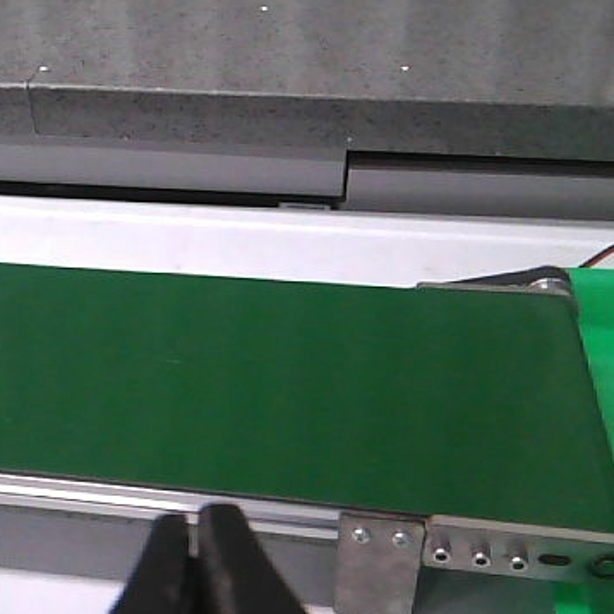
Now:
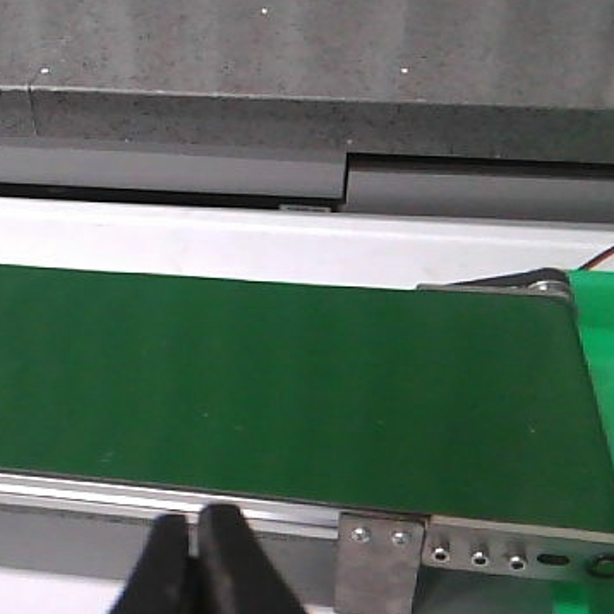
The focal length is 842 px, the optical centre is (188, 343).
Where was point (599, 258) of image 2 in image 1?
[600, 255]
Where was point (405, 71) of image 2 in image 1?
[406, 68]
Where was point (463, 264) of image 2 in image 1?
[465, 263]
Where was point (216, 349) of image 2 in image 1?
[216, 348]
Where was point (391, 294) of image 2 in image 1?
[392, 292]
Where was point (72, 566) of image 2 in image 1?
[72, 567]
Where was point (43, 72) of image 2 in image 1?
[42, 70]
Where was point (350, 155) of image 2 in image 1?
[350, 152]
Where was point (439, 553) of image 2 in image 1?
[440, 553]
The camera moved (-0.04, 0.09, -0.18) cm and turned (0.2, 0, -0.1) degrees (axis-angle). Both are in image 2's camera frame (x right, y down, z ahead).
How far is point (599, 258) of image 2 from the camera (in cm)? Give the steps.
Same point in image 1: (600, 255)
Lens distortion: small
Without the rotation = (600, 255) rotated by (-0.2, 0, 0.1) degrees = (600, 259)
Parallax in x = 600 - 599 = 1 px, too small to triangulate
Depth: about 56.2 cm
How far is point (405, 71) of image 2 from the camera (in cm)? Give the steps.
Same point in image 1: (406, 68)
Lens distortion: small
Without the rotation = (406, 68) rotated by (-0.2, 0, 0.1) degrees = (406, 72)
Parallax in x = 406 - 405 = 1 px, too small to triangulate
Depth: about 60.1 cm
